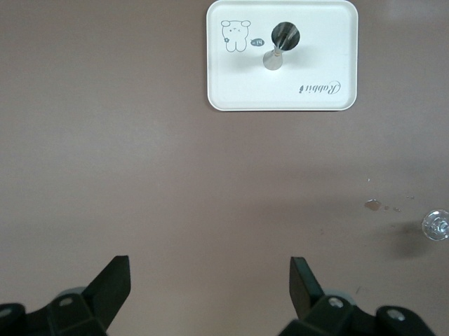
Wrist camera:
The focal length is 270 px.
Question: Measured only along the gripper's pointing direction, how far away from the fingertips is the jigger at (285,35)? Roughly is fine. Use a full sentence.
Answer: The fingertips would draw even with the jigger at (285,35) after a forward move of 0.30 m.

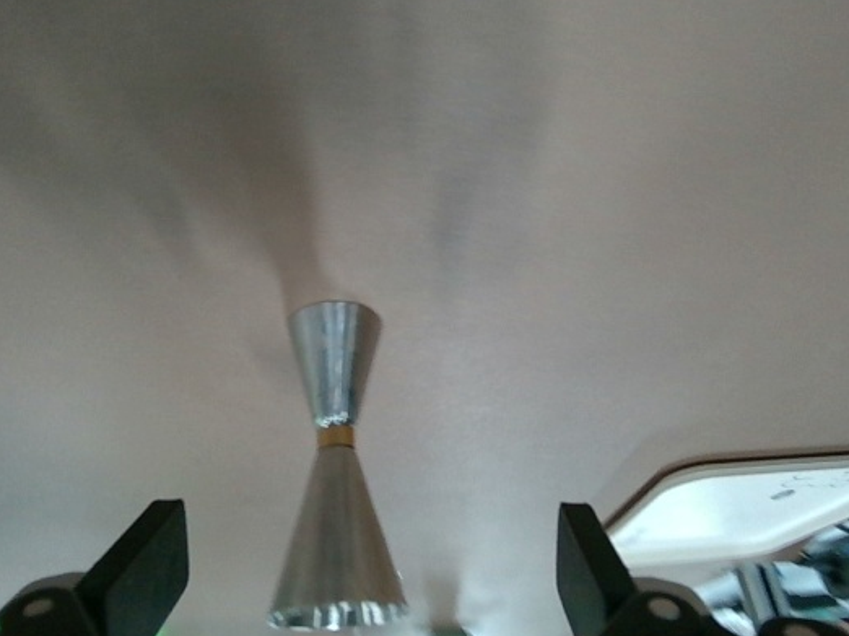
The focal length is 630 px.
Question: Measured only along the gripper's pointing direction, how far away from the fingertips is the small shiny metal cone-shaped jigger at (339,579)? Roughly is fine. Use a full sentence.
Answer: The fingertips would draw even with the small shiny metal cone-shaped jigger at (339,579) after a forward move of 0.03 m.

